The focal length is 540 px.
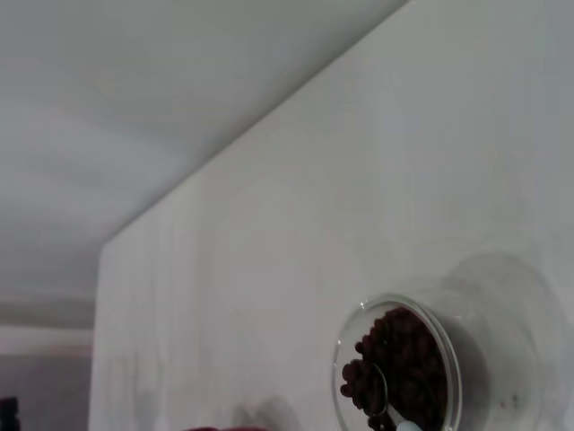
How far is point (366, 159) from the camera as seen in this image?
419mm

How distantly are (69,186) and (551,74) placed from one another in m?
0.603

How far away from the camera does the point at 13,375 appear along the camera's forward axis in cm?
164.8

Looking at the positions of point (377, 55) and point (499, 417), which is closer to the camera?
point (499, 417)

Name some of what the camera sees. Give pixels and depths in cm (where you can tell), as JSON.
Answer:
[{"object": "glass", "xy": [399, 364]}, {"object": "spoon bowl", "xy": [376, 389], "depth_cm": 28.3}]

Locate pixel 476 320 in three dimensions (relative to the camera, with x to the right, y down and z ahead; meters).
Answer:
(0.107, 0.060, 0.319)

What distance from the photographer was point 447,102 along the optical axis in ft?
1.184

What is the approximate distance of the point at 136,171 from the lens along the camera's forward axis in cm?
68.5

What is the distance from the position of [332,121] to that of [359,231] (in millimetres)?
104

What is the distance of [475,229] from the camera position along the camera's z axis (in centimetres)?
32.9

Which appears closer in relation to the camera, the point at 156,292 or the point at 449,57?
the point at 449,57

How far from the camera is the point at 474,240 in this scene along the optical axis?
1.078ft

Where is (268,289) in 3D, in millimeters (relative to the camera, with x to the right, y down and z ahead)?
(-23, 68, 504)

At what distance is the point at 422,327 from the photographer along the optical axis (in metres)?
0.275

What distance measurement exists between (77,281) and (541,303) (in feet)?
3.553

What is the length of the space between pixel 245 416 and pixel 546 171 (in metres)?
0.347

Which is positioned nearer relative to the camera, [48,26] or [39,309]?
[48,26]

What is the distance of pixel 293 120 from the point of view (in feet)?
1.669
